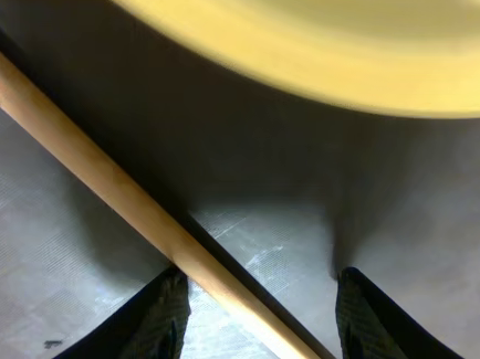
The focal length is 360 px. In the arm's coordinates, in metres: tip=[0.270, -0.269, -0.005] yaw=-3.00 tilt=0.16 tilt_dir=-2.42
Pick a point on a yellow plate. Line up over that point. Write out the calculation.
Yellow plate: pixel (429, 39)
Spot straight below the gripper: (252, 278)
Error right in the image ≈ 0.039 m
Error up in the image ≈ 0.063 m
Image right, in the arm's axes = (cos(yaw), sin(yaw)) = (cos(-3.00), sin(-3.00)) = (-0.990, -0.141)
Image up, in the arm's axes = (-sin(yaw), cos(yaw)) = (0.141, -0.990)
Move = error right × image right + error up × image up = 0.039 × (-0.990, -0.141) + 0.063 × (0.141, -0.990) = (-0.030, -0.068) m
New position = tip + move = (0.270, -0.269) + (-0.030, -0.068) = (0.240, -0.337) m
Length of the move = √((-0.030)² + (-0.068)²) = 0.074 m
Lined up before the move (within 0.02 m)? 0.074 ≥ 0.02, so no
